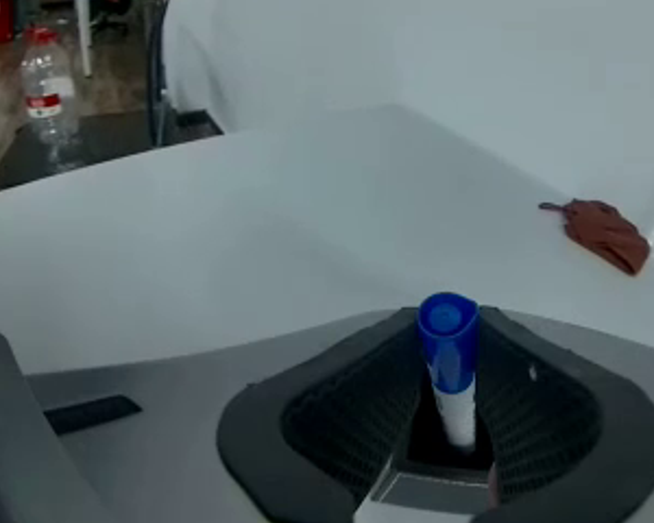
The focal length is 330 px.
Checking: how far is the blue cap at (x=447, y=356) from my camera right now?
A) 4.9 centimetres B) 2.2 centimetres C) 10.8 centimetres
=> C)
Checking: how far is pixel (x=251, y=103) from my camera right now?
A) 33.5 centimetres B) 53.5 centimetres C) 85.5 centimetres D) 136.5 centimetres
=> D)
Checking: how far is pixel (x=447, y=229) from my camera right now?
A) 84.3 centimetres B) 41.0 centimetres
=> B)
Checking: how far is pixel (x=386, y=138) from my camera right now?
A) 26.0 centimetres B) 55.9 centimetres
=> B)
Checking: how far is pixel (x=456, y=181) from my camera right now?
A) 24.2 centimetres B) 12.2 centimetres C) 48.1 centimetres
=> C)
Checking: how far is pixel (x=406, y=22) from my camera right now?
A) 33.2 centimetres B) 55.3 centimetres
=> B)
